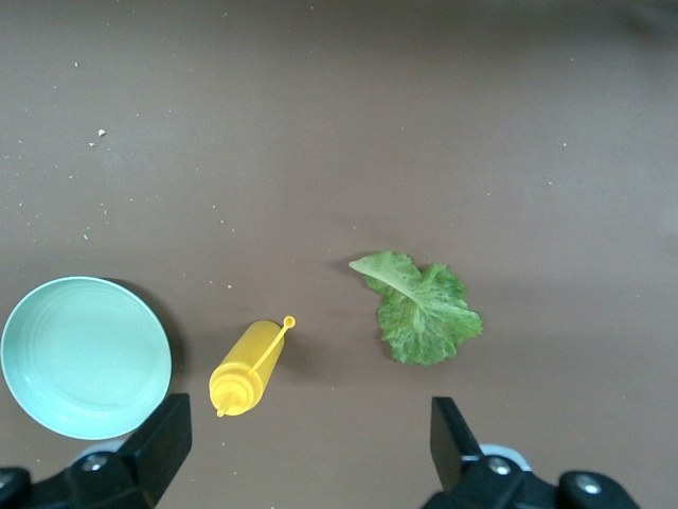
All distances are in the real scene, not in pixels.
line length point (410, 30) to point (502, 245) ... 27 cm
point (410, 30) camera depth ... 45 cm
point (626, 311) distance from lens ... 49 cm
depth to point (42, 287) ... 46 cm
foreground pick, point (555, 192) vs point (477, 470) ... point (477, 470)
measured depth of point (502, 245) ... 48 cm
